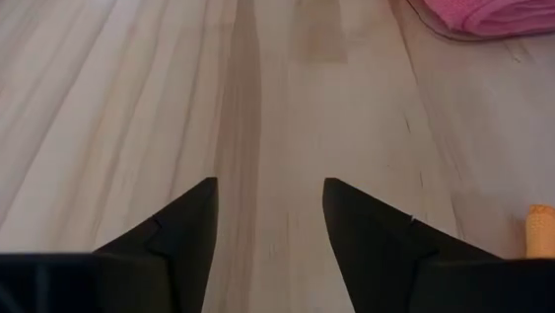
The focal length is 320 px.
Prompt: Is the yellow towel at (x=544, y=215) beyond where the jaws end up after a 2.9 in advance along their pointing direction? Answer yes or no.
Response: no

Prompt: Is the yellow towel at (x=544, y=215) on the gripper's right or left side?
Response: right

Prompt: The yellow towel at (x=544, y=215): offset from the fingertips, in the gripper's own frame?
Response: 5.4 in to the right, 1.3 in down, 1.5 in forward

